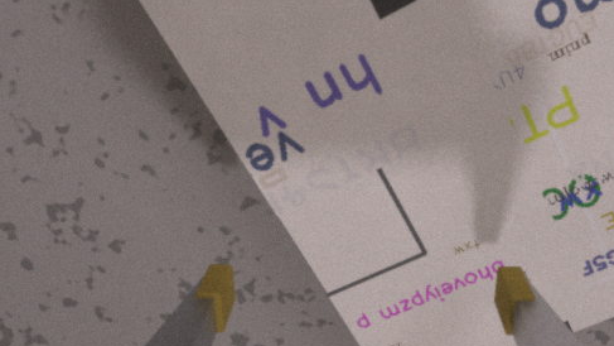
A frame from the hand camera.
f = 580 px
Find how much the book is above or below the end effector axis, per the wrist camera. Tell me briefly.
Estimate: 6.1cm up.
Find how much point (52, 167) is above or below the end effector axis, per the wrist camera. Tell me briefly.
Estimate: 1.3cm up.
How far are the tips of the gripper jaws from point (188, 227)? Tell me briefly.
About 7.9cm.
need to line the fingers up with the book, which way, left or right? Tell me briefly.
Easy: right.
